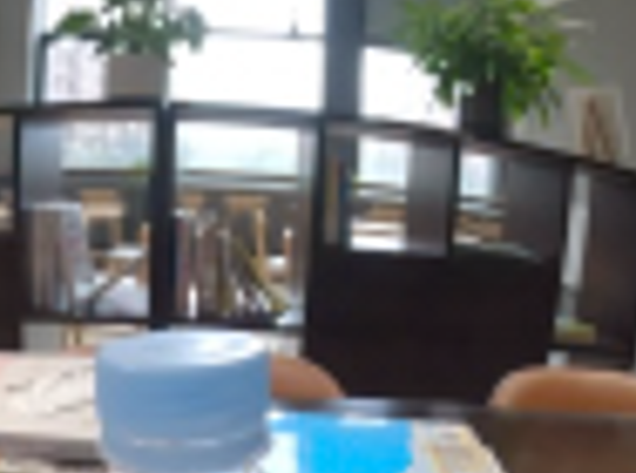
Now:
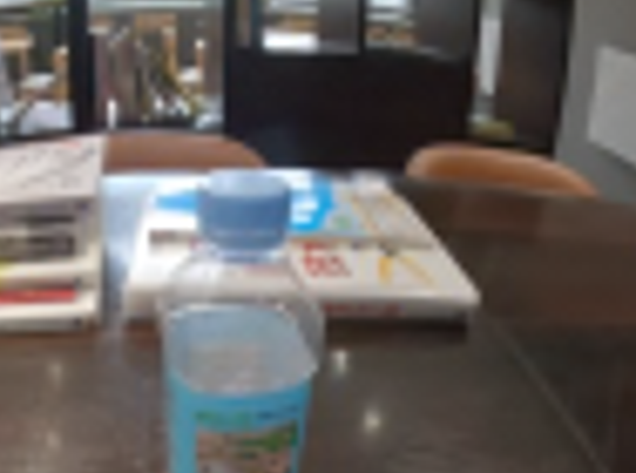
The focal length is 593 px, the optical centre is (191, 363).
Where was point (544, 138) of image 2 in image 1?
[627, 340]
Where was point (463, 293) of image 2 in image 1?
out of view
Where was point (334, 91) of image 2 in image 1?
[419, 295]
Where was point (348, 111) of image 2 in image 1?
[432, 317]
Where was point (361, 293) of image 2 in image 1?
out of view
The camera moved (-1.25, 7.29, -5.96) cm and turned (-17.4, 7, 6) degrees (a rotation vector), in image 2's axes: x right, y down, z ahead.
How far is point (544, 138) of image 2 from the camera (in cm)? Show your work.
Match in image 1: (627, 340)
Lens distortion: too large to triangulate
Depth ≈ 162.7 cm
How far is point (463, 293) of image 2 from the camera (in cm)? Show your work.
Match in image 1: out of view, so can't triangulate
Depth ≈ 44.2 cm
